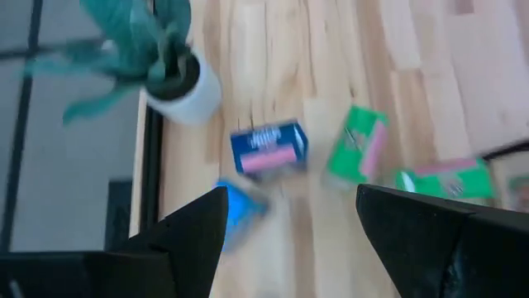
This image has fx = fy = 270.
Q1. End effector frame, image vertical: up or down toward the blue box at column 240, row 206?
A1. down

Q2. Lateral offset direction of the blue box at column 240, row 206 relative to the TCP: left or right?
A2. left

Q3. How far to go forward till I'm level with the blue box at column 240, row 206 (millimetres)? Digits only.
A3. 131

